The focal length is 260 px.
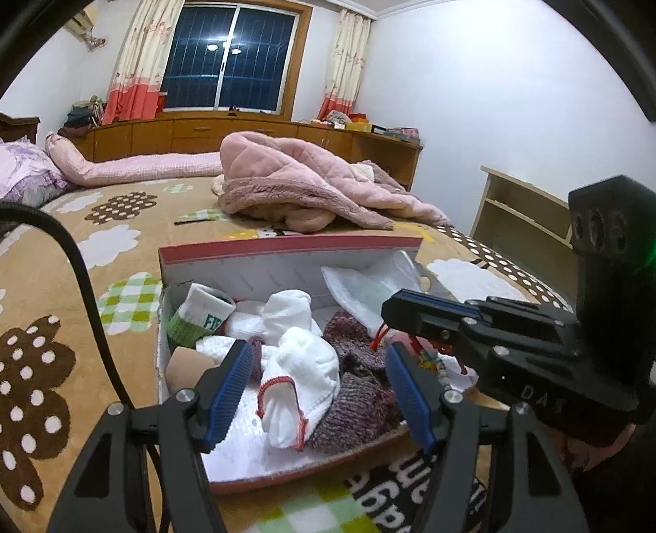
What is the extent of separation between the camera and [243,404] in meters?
0.165

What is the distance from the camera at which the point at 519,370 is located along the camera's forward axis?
69 millimetres

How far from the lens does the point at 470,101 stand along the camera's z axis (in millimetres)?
1364

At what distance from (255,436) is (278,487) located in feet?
0.140

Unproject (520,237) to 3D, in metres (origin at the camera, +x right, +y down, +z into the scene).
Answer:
(1.091, -0.177, 1.140)

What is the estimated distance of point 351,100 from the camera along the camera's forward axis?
2.440m

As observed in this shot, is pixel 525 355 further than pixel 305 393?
No

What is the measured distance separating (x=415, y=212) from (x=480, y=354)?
665 mm

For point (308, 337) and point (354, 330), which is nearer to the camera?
point (308, 337)

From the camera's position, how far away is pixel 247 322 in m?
0.209

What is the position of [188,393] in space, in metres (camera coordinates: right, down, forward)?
(-0.046, 0.042, 0.068)

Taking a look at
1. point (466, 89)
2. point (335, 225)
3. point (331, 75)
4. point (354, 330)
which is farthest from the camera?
point (331, 75)

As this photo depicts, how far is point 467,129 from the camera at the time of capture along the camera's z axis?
1454 millimetres

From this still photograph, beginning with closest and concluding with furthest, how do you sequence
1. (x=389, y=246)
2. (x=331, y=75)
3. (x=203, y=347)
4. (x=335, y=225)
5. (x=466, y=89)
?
(x=203, y=347), (x=389, y=246), (x=335, y=225), (x=466, y=89), (x=331, y=75)

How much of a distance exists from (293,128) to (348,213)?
79.16 inches

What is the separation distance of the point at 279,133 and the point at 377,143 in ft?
2.989

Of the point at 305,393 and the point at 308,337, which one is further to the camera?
the point at 308,337

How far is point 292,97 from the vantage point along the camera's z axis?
230.5 cm

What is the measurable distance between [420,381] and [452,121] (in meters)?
2.074

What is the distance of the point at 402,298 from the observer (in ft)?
0.439

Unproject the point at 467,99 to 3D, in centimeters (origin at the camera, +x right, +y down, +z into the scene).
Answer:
(103.6, -124.3, 138.2)

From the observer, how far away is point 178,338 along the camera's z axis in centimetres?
16.5

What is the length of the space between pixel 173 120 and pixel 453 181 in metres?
2.273
